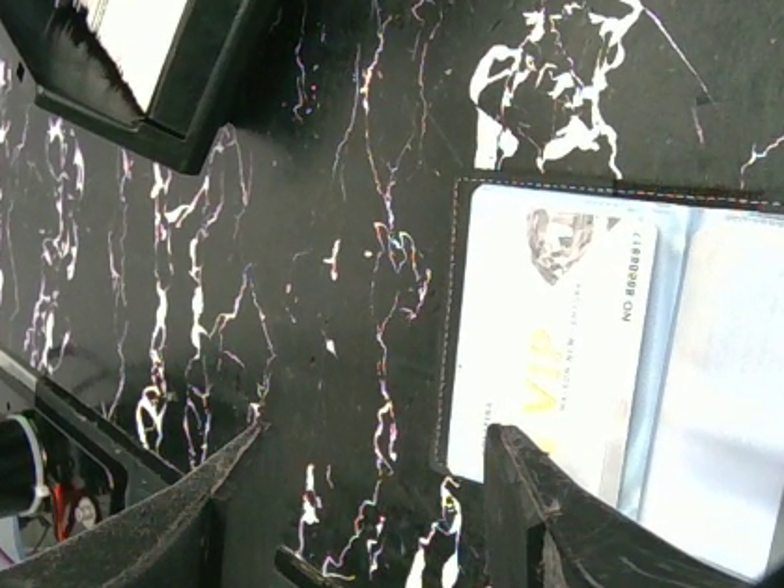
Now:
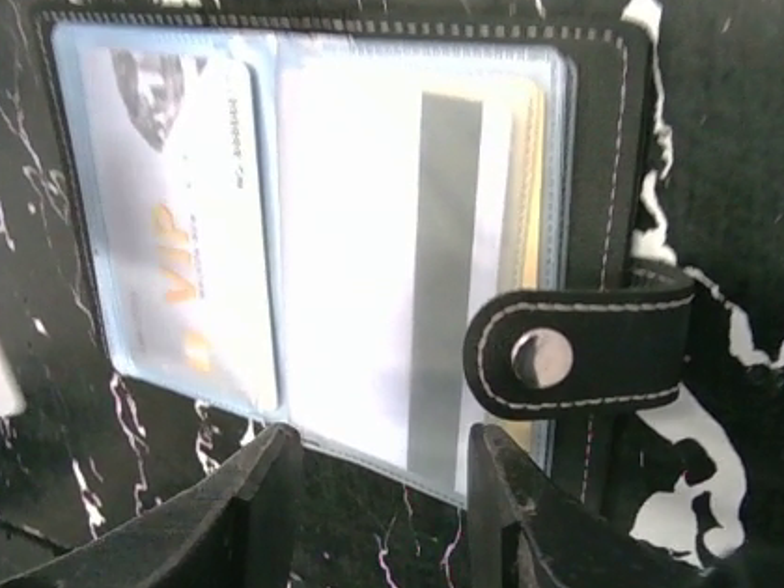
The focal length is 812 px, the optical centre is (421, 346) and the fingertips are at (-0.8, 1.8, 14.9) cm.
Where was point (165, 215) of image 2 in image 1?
[543, 338]
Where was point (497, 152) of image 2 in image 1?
out of view
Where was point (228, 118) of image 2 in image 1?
[628, 264]
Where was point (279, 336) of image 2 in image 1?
[634, 447]
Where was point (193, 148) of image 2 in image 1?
[586, 285]
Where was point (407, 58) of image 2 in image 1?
out of view
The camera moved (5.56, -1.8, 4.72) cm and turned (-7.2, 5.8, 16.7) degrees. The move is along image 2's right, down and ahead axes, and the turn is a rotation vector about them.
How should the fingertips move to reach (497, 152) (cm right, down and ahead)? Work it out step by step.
Same point in image 1: out of view, so can't triangulate
Estimated depth ≈ 14.5 cm
Right of the camera = (x − centre x) × depth / focal length = (497 − 421) × 14.5 / 812 = 1.4 cm
Down from the camera = (y − centre y) × depth / focal length = (152 − 346) × 14.5 / 812 = -3.5 cm
From the fingertips = (right, down, depth) − fingertips = (1.4, -3.5, 14.5) − (-0.8, 1.8, 14.9) = (2.2, -5.3, -0.4) cm
If I closed now, would that point be between the fingertips? no
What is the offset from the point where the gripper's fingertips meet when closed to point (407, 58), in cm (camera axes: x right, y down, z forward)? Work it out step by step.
Same point in image 1: out of view, so can't triangulate
Estimated depth ≈ 14.9 cm
Right of the camera = (x − centre x) × depth / focal length = (407 − 421) × 14.9 / 812 = -0.3 cm
Down from the camera = (y − centre y) × depth / focal length = (58 − 346) × 14.9 / 812 = -5.3 cm
From the fingertips = (right, down, depth) − fingertips = (-0.3, -5.3, 14.9) − (-0.8, 1.8, 14.9) = (0.5, -7.1, 0.0) cm
If I closed now, would that point be between the fingertips? no
